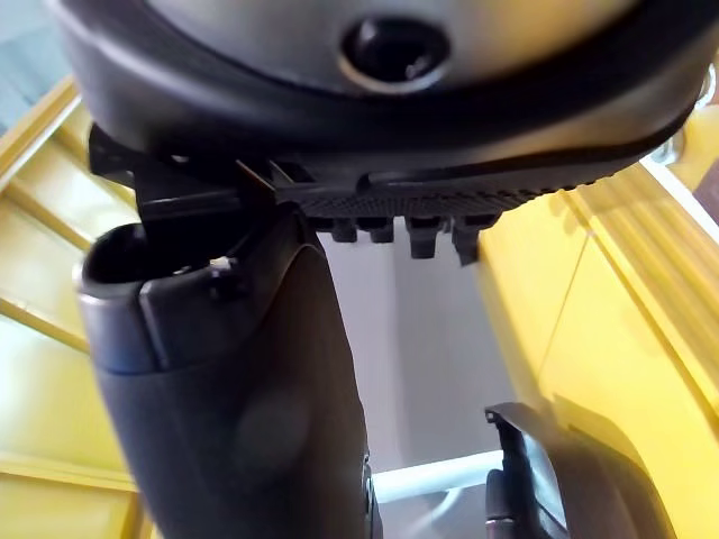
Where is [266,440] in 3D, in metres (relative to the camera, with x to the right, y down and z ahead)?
(-0.018, 0.030, 0.061)

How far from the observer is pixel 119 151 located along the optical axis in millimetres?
66

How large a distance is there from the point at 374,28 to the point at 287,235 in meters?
0.04

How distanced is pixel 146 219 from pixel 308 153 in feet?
0.11

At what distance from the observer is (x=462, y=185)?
0.228 feet

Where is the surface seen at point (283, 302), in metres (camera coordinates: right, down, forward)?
(-0.016, 0.005, 0.064)

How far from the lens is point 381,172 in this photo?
6.5 centimetres

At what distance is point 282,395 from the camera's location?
0.06 m

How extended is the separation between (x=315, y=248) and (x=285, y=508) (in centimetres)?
5.4

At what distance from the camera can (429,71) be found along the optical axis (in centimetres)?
5.3

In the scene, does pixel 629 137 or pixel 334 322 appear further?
pixel 334 322

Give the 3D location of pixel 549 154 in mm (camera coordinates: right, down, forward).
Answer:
(33, -22, 61)

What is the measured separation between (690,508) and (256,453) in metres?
0.17

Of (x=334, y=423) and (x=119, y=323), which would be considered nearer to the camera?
(x=119, y=323)

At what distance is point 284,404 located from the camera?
0.06m

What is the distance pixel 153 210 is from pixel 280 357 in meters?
0.04

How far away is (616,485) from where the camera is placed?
0.594 feet

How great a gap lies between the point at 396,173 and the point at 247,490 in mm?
65

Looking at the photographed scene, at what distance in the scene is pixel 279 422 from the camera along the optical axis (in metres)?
0.06

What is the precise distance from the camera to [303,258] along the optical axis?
7.5 cm

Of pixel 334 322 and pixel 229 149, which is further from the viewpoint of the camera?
pixel 334 322
